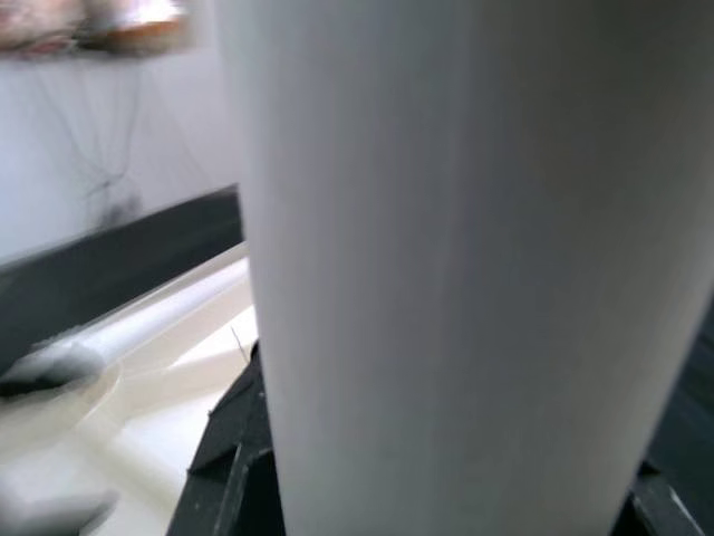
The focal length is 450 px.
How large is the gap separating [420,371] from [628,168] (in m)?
0.028

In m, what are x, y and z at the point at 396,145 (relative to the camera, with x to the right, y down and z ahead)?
(0.004, -0.010, 0.040)

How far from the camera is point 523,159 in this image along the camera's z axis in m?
0.038

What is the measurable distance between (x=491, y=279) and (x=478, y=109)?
16mm

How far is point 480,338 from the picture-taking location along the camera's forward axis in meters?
0.045

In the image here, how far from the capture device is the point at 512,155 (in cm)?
3.8

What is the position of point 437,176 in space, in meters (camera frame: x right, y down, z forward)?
(0.007, -0.008, 0.040)

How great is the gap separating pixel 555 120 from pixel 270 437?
56mm

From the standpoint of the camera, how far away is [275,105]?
0.143 feet

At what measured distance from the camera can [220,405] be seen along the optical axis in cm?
8.2

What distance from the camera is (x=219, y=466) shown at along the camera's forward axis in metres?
0.066

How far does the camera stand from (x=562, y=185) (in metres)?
0.039

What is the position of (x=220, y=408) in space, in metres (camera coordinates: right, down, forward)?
(-0.025, 0.026, 0.081)

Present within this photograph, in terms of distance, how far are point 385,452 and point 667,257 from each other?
3.7 cm

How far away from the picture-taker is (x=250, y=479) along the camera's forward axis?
0.204 feet

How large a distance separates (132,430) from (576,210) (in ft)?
1.053

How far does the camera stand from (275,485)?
0.065 metres
